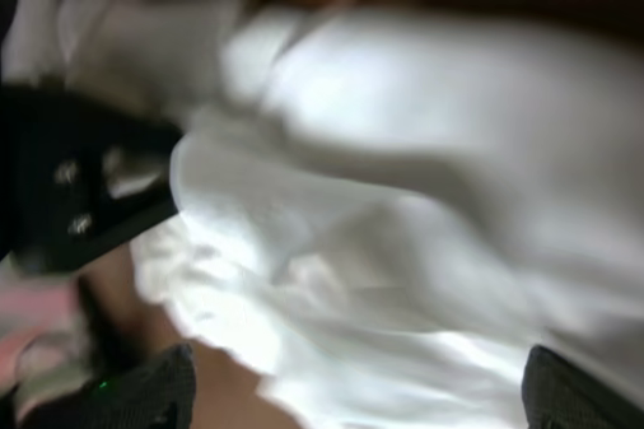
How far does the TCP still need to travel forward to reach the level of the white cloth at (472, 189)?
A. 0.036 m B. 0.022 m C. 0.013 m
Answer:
A
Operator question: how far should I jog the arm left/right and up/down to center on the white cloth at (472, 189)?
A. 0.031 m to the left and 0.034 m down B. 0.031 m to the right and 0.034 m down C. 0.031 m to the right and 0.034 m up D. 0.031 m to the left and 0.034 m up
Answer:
C
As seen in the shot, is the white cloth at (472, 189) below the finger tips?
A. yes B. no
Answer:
B
